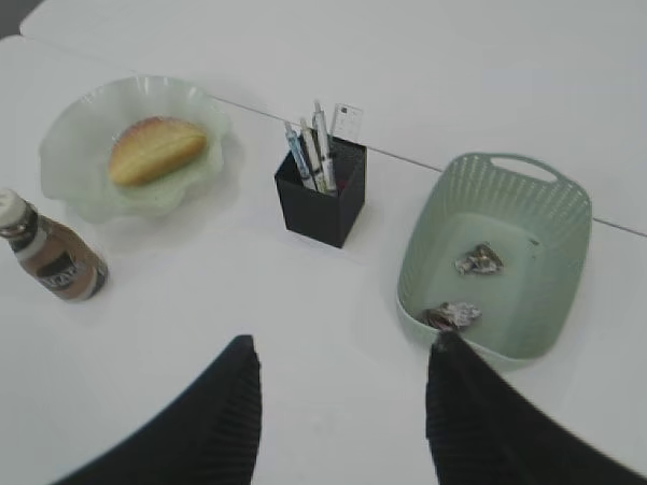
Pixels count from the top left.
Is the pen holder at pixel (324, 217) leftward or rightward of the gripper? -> left
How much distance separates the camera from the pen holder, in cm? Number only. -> 55.3
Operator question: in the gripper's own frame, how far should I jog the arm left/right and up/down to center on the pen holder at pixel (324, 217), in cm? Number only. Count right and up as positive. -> -1.1, -13.6
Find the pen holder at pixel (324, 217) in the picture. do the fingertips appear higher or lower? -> lower
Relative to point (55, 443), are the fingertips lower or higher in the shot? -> higher
